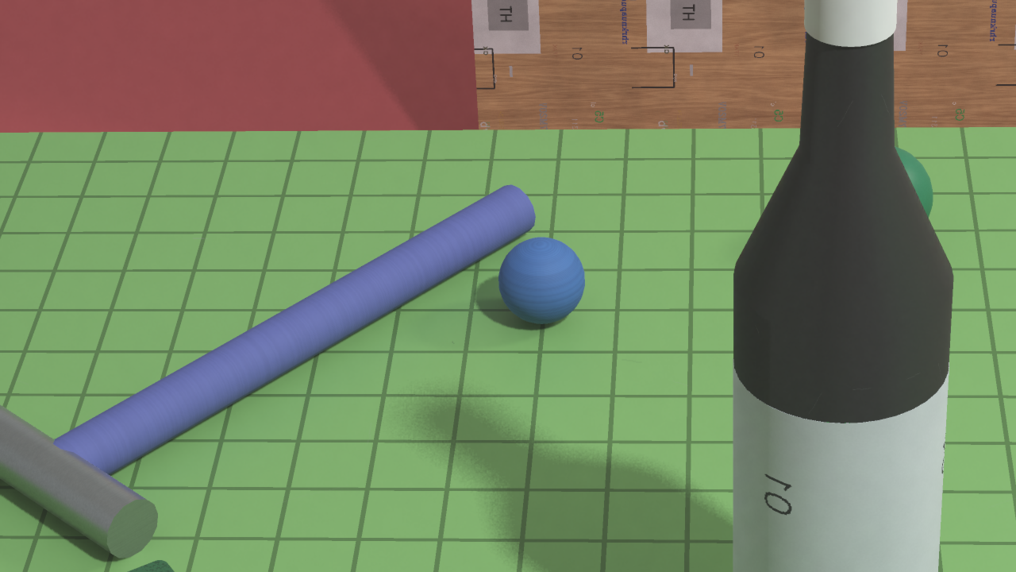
Query: Farther one, the spot at (x=763, y=145) or the spot at (x=724, y=401)?
Result: the spot at (x=763, y=145)
Query: Of the two, the hammer at pixel (x=234, y=374) and the spot at (x=893, y=378), which is closest to the camera?
Result: the spot at (x=893, y=378)
Query: Can you estimate how far the spot at (x=925, y=470) is from the hammer at pixel (x=234, y=374)?
Result: 0.4 meters
